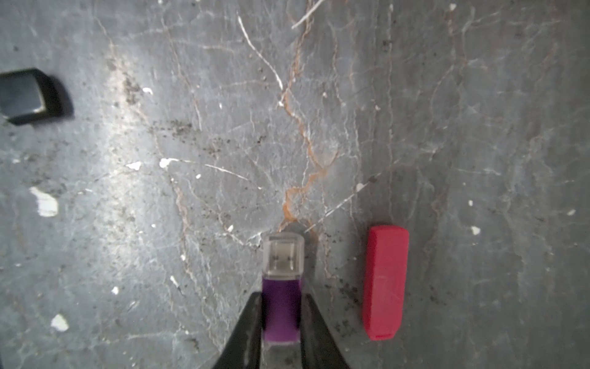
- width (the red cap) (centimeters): 2
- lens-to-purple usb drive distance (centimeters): 9
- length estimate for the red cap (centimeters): 6
